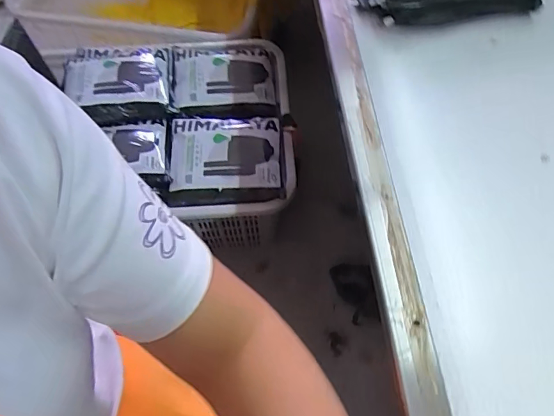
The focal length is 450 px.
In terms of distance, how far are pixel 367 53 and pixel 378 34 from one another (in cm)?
4.8

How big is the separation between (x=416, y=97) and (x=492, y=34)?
16.8 centimetres

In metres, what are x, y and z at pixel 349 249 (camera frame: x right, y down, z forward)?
(0.226, 0.129, 1.409)

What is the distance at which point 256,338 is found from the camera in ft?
0.95

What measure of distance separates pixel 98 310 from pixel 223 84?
103.0cm

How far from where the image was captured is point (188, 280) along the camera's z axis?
261 millimetres

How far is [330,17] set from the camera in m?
0.82

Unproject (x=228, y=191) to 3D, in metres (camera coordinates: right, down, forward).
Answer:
(-0.118, -0.042, 1.108)

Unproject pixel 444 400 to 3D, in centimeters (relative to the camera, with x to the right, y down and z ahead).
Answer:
(19.4, 22.3, 52.5)

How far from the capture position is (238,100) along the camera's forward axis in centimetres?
120.8

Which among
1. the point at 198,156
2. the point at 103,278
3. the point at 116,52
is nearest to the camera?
the point at 103,278

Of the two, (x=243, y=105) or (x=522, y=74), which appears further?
(x=243, y=105)

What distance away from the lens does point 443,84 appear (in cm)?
87.6

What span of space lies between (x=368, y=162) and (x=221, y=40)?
2.665ft

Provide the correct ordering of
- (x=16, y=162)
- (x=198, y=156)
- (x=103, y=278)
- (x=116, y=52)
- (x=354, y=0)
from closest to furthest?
(x=16, y=162)
(x=103, y=278)
(x=354, y=0)
(x=198, y=156)
(x=116, y=52)

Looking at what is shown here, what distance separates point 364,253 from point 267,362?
114.6cm

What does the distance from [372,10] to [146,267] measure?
2.309 ft

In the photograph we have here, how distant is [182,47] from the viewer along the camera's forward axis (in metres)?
1.27

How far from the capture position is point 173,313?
26.2 cm

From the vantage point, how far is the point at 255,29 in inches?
61.49

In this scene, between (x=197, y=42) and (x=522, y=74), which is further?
(x=197, y=42)

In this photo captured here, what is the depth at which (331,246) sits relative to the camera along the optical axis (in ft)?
4.67

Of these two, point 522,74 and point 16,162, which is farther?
point 522,74
